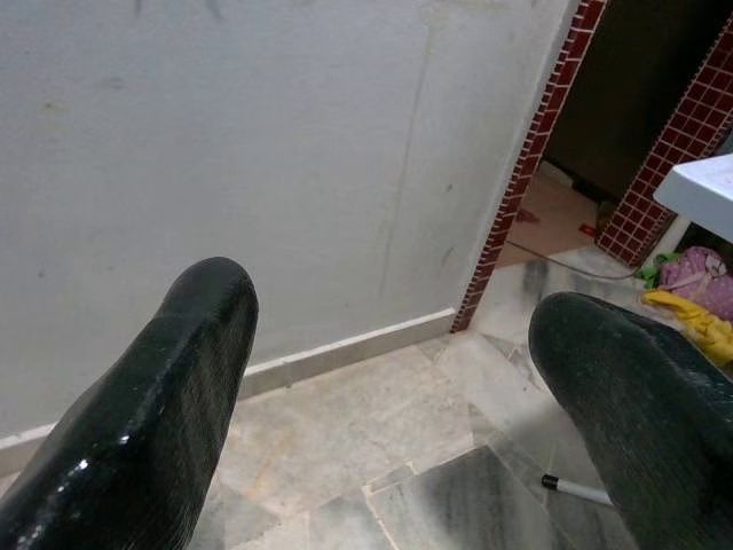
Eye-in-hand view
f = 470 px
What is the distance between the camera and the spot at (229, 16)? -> About 58.9 centimetres.
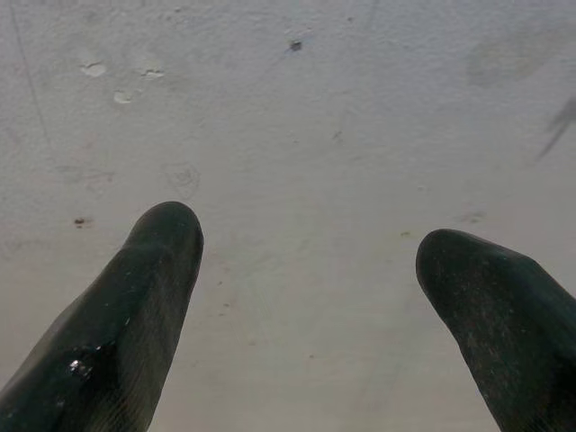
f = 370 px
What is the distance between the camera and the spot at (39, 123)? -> About 28.6 centimetres.
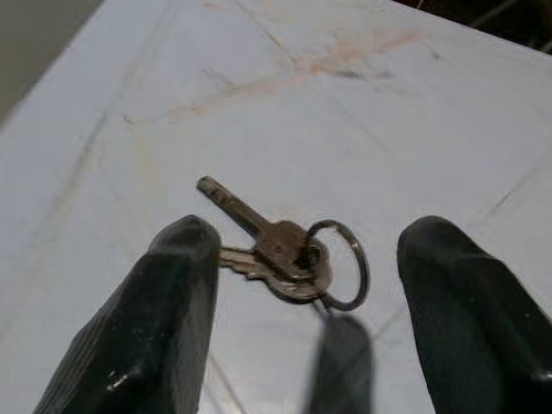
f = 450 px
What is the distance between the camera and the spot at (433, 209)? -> About 18.1 centimetres.
